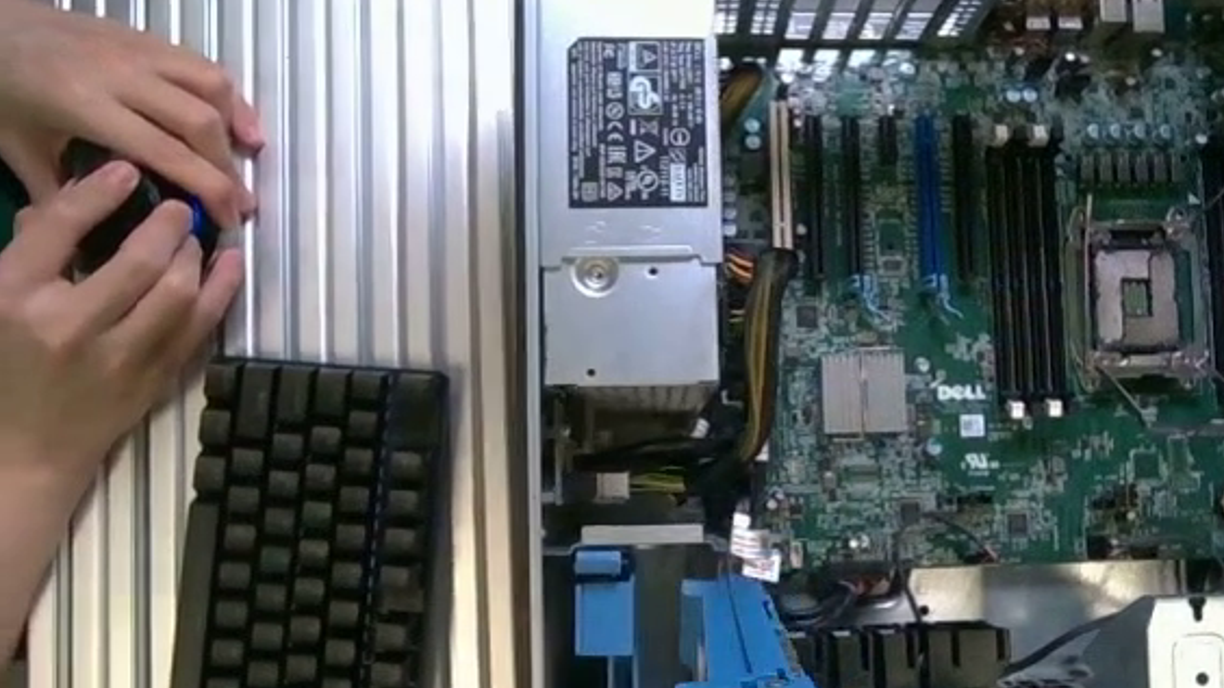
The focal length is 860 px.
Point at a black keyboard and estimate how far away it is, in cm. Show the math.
Pixel: (324, 463)
Opposite edges: (176, 640), (418, 670)
Apparent size = √((418 - 176)² + (670 - 640)²) = 244 px
Physical size ≈ 12.2 cm
Depth = focal length × physical size / apparent size = 860 × 12.2 / 244 = 43.0 cm
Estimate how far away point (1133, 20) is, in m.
0.45
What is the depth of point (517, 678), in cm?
46.0
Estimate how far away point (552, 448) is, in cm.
32.9
